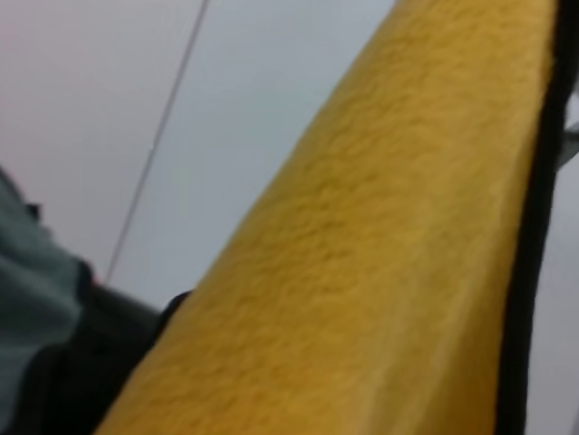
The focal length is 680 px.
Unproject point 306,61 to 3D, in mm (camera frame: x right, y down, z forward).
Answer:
(18, -169, 733)

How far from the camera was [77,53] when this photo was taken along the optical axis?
0.48 meters

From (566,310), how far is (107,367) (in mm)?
717

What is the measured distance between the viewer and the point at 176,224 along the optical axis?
62.7 centimetres

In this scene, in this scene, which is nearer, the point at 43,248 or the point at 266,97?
the point at 43,248

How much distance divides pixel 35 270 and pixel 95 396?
0.10m

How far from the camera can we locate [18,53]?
0.44m

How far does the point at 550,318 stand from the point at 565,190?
0.16m

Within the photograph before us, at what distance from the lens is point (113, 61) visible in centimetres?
50.8

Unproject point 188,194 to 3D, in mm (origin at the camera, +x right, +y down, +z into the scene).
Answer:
(-94, -22, 630)

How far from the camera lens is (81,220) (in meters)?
0.53

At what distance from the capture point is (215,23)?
1.943ft

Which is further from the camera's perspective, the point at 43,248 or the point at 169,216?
the point at 169,216

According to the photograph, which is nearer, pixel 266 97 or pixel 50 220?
pixel 50 220

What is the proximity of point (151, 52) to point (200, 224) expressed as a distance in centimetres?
18.6

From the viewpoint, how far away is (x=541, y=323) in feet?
2.73

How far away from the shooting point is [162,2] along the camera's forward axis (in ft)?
1.75
